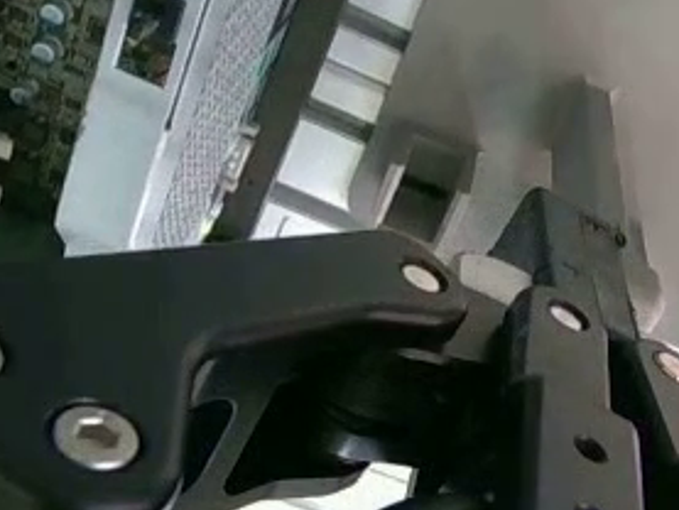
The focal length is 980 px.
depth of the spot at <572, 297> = 13.0 cm
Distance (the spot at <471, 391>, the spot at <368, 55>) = 26.7 cm
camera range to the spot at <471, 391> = 11.6 cm
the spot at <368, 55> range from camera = 36.7 cm
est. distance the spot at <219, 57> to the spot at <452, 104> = 14.8 cm
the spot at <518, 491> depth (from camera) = 8.4 cm
